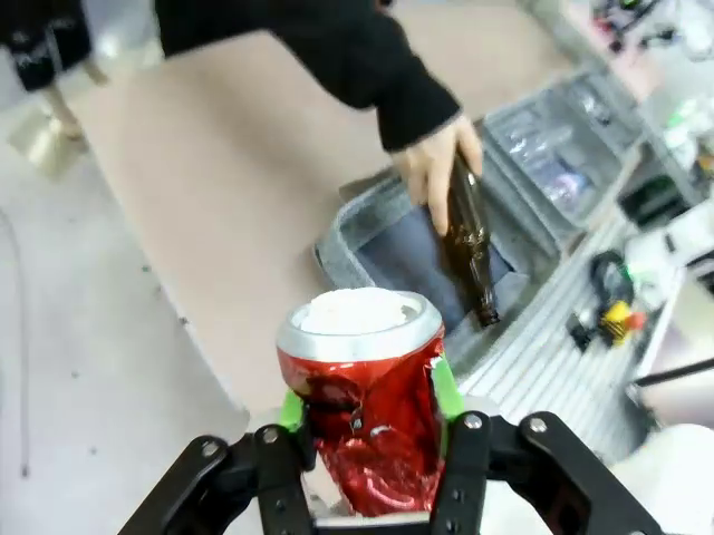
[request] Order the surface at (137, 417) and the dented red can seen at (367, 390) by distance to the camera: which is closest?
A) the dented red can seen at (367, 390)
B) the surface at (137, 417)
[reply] A
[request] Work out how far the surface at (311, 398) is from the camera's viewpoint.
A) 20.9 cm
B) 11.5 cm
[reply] B
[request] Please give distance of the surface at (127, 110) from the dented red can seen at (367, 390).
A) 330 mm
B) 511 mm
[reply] B
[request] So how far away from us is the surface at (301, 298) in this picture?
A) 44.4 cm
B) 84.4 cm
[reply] A
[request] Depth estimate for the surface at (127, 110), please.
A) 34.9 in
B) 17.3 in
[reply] B
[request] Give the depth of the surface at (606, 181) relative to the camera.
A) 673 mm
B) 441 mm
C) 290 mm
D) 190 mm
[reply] A
